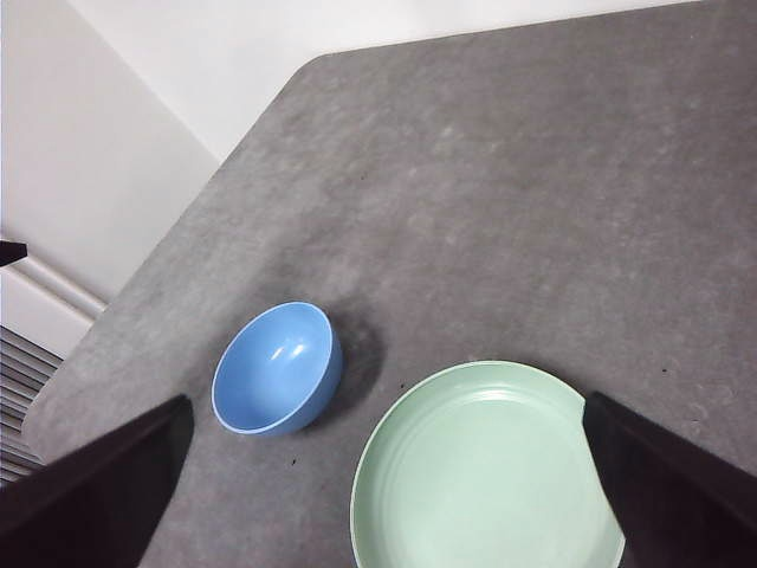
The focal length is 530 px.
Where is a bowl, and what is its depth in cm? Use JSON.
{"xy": [278, 368], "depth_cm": 55.8}
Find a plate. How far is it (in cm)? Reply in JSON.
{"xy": [485, 468], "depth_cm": 40.3}
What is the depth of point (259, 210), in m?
0.782
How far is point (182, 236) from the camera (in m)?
0.838
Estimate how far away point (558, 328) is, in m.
0.447
